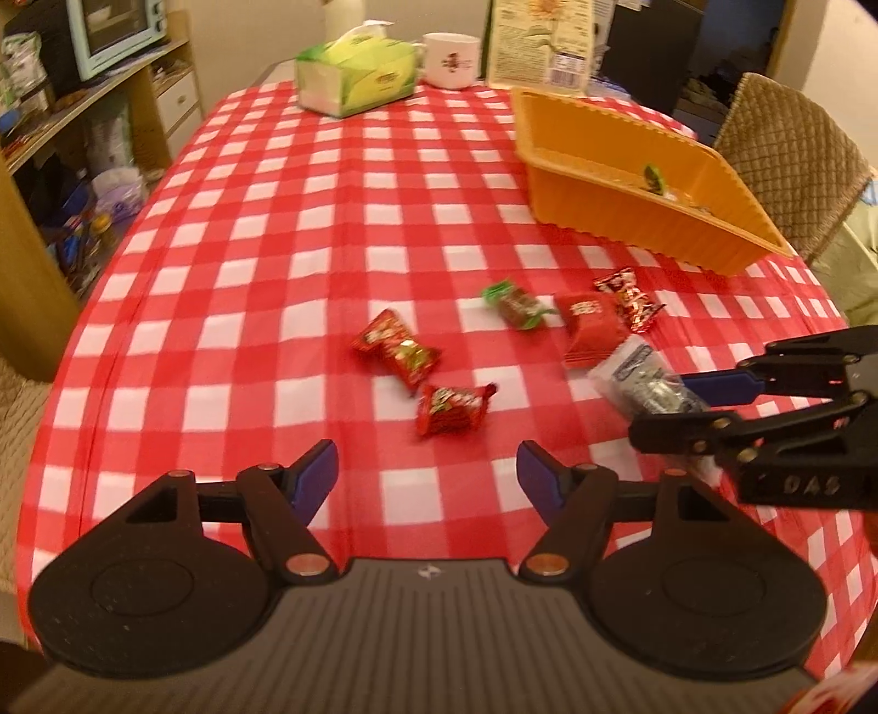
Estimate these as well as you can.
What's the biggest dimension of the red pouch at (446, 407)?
1.4 in.

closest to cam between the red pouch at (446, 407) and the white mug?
The red pouch.

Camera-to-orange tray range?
16.2 in.

